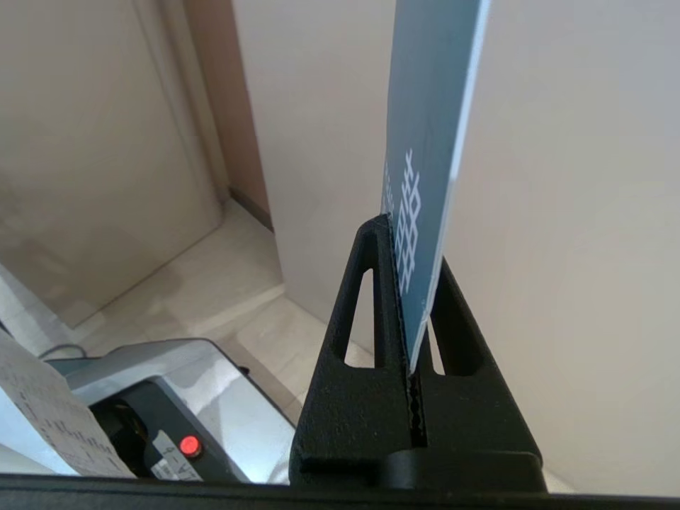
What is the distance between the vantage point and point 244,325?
3.288 ft

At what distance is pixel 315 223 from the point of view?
0.709 metres

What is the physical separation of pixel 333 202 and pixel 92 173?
492mm

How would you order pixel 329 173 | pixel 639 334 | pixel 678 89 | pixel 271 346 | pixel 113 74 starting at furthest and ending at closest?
1. pixel 271 346
2. pixel 113 74
3. pixel 329 173
4. pixel 639 334
5. pixel 678 89

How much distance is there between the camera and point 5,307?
0.913 m

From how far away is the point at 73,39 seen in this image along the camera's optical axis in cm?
69.0

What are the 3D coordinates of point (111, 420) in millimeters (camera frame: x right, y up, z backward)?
(-349, -252, -688)

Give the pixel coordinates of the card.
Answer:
(428,128)

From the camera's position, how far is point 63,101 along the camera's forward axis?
0.727 m

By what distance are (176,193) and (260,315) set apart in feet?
1.076

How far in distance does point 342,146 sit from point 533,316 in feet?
0.980

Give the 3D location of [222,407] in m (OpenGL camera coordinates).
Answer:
(-0.175, -0.227, -0.672)

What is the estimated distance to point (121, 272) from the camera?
101.0cm

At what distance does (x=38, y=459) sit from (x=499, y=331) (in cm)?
50.0

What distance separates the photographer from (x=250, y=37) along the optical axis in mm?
517

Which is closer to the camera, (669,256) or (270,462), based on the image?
(669,256)

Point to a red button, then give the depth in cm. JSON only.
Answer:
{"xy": [190, 446], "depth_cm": 63.5}

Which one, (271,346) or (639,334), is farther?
(271,346)

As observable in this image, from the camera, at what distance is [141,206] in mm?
954
